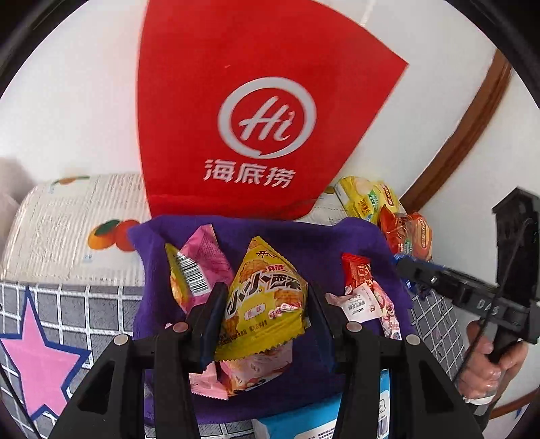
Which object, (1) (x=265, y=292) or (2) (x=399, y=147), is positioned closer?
(1) (x=265, y=292)

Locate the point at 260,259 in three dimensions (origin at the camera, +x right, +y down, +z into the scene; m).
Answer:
(-0.003, 0.013, 0.111)

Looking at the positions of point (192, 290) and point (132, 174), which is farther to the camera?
point (132, 174)

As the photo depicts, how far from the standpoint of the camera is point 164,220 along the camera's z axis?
8.16 inches

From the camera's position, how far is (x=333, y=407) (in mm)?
128

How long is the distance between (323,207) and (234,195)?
0.20 metres

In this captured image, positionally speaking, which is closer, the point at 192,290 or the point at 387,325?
the point at 192,290

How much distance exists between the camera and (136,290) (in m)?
0.19

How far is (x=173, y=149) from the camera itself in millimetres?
165

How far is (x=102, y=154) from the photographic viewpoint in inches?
9.03

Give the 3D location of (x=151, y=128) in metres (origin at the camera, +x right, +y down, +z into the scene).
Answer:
(-0.098, -0.090, 0.140)

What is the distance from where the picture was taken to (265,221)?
0.25 meters

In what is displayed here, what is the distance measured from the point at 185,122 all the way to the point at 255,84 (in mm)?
65

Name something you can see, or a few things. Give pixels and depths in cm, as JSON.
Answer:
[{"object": "yellow snack packet", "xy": [265, 301], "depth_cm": 8.4}, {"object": "purple cloth", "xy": [304, 243], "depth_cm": 27.8}, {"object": "red paper bag", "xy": [257, 111], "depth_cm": 15.0}, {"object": "red sachet", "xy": [356, 270], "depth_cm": 27.5}]

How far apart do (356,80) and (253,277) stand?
180 mm

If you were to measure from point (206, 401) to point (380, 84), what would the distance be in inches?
13.35

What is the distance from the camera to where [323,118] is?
0.541 ft

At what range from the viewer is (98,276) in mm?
176
